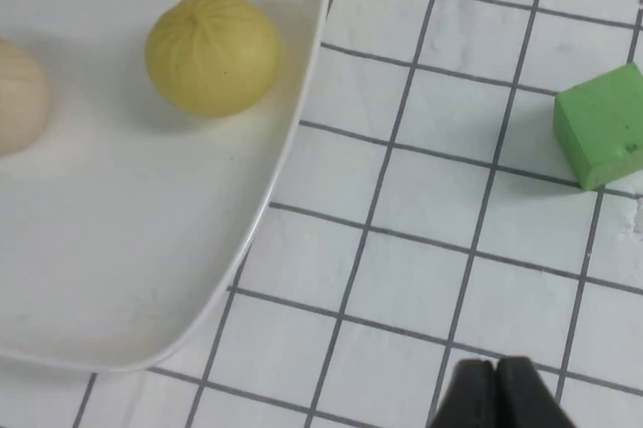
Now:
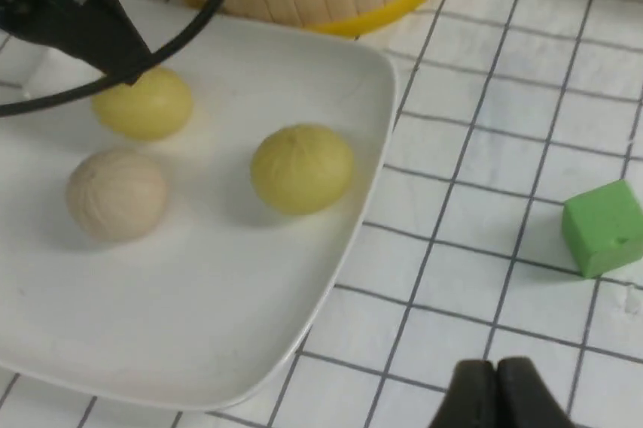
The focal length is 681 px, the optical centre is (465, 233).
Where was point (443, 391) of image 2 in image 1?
[410, 336]
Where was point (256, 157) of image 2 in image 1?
[148, 44]
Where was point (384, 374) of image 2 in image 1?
[339, 316]
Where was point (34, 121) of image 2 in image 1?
out of view
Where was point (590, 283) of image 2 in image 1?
[591, 196]
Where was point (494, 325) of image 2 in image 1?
[472, 252]
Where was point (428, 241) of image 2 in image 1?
[385, 145]
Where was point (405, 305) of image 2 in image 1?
[361, 229]
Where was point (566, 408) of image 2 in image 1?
[560, 353]
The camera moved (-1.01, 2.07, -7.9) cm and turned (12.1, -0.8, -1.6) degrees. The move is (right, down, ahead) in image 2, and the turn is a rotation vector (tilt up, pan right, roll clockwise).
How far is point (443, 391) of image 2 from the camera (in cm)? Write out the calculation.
Same point in image 1: (410, 336)
Lens distortion: small
With the camera's turn undone = (410, 336) rotated by (-12.1, 0.8, 1.6) degrees = (412, 489)
Disparity in y = 489 - 391 = 98 px
Pixels from centre = 489 - 233 = 256 px
Depth = (focal length * move down - pixels from centre * move ahead) / disparity = (681 * 2.07 - 256 * (-7.9)) / 98 = (1409.67 - (-2022.4)) / 98 = 3432.07 / 98 = 35.0 cm
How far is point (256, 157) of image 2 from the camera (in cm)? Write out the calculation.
Same point in image 1: (148, 44)
Lens distortion: small
With the camera's turn undone = (148, 44) rotated by (-12.1, 0.8, 1.6) degrees = (174, 185)
Disparity in x = 174 - 256 = -82 px
Pixels from centre = 174 - 465 = -291 px
Depth = (focal length * move right - pixels from centre * move ahead) / disparity = (681 * (-1.01) - (-291) * (-7.9)) / (-82) = (-687.81 - 2298.9) / (-82) = -2986.71 / (-82) = 36.4 cm
